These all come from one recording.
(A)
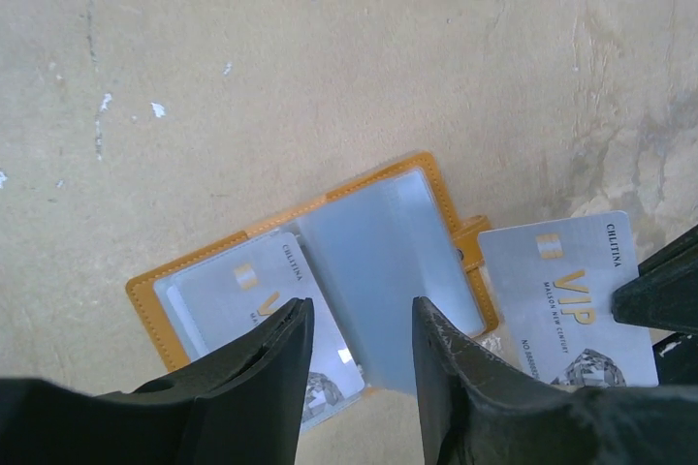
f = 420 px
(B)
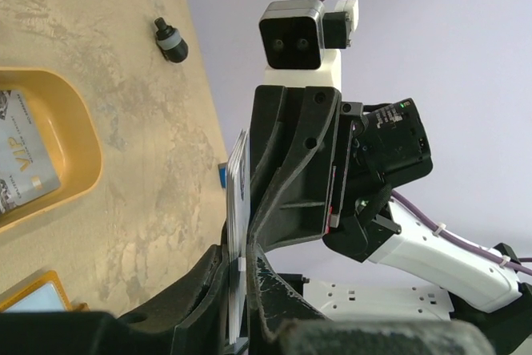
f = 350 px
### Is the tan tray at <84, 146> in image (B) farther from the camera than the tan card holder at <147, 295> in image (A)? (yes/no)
Yes

